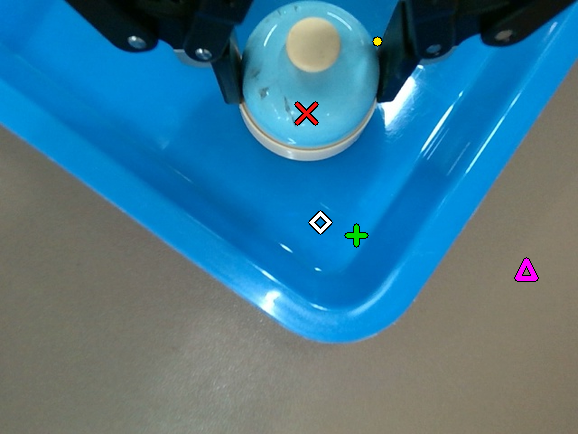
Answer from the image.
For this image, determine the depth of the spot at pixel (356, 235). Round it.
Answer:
0.17 meters
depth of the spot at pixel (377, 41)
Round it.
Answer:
0.17 meters
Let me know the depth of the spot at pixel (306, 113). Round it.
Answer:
0.13 meters
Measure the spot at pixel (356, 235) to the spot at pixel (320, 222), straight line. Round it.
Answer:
0.02 meters
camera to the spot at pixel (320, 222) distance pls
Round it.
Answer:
0.17 meters
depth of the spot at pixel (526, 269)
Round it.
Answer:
0.17 meters
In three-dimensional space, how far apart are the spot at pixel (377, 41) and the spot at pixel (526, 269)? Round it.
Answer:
0.14 meters
